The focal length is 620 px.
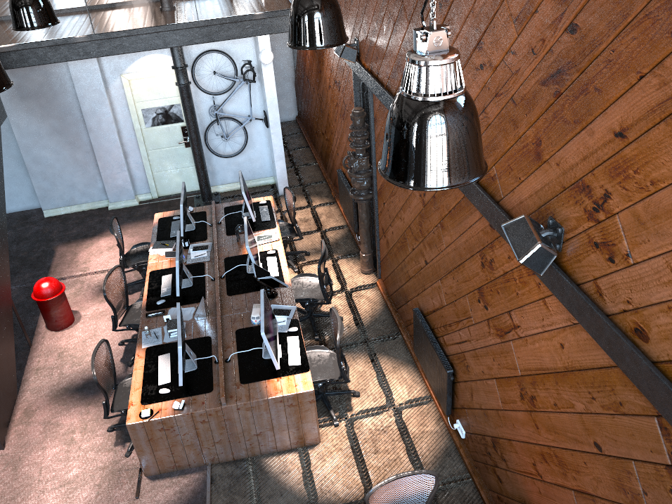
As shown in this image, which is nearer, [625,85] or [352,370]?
[625,85]

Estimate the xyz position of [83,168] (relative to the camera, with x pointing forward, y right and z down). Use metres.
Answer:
(10.62, -4.33, -1.43)

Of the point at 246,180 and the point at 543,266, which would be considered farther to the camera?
the point at 246,180

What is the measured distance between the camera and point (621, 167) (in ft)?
9.34

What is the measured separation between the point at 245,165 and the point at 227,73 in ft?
5.46

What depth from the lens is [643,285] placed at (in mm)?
2850

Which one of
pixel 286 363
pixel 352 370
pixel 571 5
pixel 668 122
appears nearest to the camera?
pixel 668 122

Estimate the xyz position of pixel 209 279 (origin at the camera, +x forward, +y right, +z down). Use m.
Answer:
(7.54, -1.54, 0.33)

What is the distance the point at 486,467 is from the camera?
18.1 ft

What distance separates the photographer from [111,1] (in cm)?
804

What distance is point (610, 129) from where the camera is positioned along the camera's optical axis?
9.43 ft

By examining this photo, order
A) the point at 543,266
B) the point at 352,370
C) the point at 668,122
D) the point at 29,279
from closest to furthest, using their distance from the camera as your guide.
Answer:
the point at 668,122 < the point at 543,266 < the point at 352,370 < the point at 29,279

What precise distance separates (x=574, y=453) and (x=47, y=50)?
7.95 m

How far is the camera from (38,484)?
607cm

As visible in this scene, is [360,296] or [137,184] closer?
[360,296]

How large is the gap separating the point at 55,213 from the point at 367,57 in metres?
6.74

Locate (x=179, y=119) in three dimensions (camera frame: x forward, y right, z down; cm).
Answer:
(1054, -266, -226)

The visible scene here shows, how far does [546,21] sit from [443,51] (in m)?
1.24

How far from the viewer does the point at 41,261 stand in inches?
379

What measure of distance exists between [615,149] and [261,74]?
25.8 ft

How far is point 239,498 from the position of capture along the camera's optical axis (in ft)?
19.0

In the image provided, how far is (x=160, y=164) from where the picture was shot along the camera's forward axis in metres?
10.9

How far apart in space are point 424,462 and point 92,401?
3.73 m
